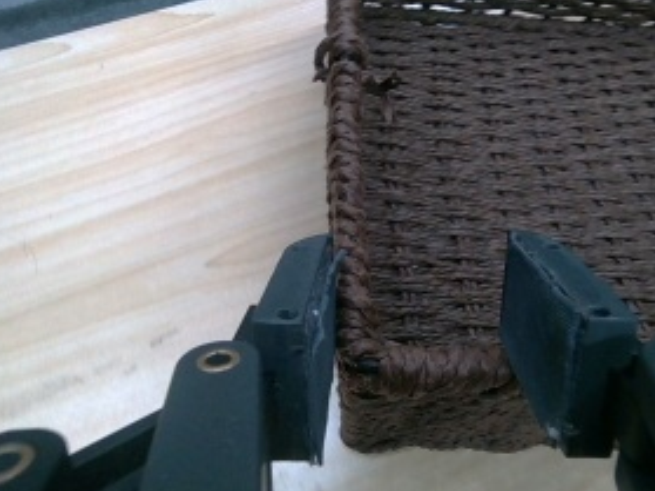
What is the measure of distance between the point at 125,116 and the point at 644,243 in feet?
0.898

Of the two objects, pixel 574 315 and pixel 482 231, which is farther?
pixel 482 231

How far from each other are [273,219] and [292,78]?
9.4cm

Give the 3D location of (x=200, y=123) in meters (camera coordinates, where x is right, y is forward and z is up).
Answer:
(-0.068, 0.283, 0.066)

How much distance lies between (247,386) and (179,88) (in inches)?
10.35

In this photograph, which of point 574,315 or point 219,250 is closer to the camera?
point 574,315

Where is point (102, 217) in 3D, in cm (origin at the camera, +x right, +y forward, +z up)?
(-10.9, 25.6, 1.4)

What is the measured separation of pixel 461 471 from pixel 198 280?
140 mm

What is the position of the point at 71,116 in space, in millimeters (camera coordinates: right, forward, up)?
(-137, 286, 70)

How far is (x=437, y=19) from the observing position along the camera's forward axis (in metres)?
0.300

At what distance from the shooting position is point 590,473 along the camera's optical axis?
19.7cm

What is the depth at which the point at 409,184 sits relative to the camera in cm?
24.2

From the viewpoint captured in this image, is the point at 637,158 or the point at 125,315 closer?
the point at 125,315

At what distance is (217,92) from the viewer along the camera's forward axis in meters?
0.293

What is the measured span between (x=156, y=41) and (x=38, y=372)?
198mm

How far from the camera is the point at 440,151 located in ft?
0.831

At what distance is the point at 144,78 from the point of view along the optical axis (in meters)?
0.298

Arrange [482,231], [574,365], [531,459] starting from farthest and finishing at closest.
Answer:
[482,231], [531,459], [574,365]

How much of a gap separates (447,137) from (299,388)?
0.208 metres

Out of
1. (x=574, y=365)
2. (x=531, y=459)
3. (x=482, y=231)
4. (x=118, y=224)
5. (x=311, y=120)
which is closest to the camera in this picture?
(x=574, y=365)

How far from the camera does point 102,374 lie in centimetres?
22.0

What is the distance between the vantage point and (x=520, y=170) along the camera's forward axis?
0.818 feet

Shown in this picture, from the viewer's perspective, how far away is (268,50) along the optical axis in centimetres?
30.8
